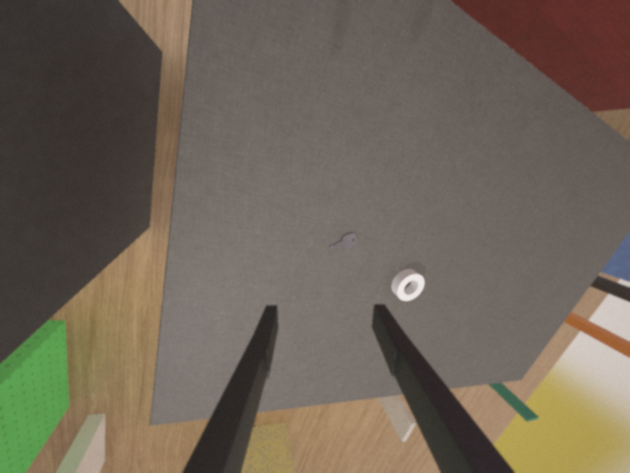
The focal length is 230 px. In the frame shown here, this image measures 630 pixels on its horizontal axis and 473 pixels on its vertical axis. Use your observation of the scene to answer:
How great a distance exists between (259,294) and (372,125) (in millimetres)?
293

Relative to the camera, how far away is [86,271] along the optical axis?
62.7 cm

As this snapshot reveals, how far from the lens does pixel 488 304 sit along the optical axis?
54.5 cm

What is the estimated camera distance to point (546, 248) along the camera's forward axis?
53.2 cm

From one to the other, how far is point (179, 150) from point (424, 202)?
360mm

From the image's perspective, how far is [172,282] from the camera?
0.30m

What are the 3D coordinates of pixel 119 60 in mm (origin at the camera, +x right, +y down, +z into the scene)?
(-528, -475, 609)

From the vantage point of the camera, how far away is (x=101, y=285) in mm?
1116

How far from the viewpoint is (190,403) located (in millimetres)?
387

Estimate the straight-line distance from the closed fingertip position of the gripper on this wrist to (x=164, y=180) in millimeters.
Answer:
1169

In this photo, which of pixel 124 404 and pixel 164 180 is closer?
pixel 164 180

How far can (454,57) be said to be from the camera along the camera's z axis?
30.4cm

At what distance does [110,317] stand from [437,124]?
1630 millimetres

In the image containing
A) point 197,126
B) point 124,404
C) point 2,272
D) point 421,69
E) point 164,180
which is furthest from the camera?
point 124,404

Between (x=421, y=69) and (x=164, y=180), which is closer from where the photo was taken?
(x=421, y=69)

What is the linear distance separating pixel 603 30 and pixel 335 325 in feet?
2.60

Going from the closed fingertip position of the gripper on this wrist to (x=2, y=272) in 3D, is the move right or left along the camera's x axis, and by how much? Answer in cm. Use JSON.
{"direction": "left", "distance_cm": 54.0}

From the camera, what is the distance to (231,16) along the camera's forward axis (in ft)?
0.73

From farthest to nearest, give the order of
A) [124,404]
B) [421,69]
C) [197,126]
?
[124,404] > [421,69] > [197,126]

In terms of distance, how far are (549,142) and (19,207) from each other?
95.3cm

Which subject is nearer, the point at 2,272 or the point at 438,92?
the point at 438,92

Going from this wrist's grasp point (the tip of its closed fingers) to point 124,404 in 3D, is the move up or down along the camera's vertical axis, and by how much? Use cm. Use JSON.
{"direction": "down", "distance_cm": 99.3}

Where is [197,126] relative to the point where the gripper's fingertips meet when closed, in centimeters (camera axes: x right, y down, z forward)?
(-13.7, -17.3, 10.2)

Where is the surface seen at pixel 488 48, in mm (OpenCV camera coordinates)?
(241, -260, 313)

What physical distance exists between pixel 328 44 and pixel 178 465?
8.861ft

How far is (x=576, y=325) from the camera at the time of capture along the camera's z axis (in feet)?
3.69

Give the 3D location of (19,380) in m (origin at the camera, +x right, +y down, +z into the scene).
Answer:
(-1.185, 0.578, 0.903)
